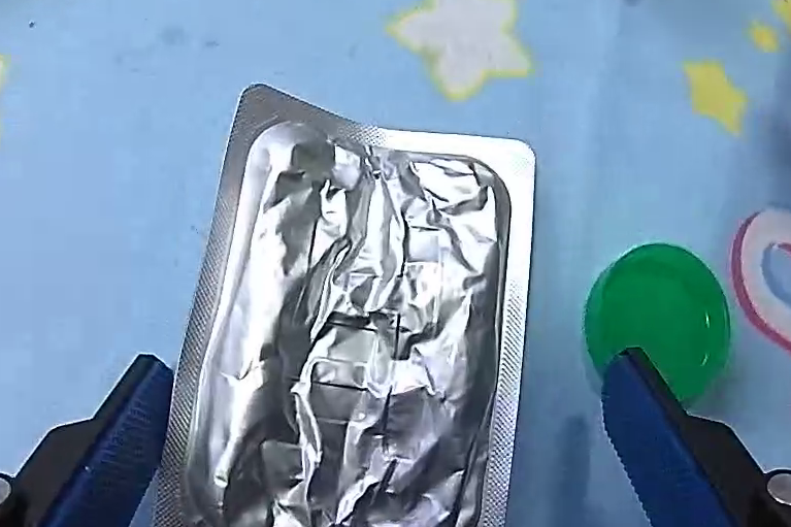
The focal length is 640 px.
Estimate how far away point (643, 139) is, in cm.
15.9
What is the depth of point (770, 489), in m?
0.068
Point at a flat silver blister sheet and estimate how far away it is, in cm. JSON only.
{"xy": [356, 355], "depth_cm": 12.2}
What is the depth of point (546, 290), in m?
0.140
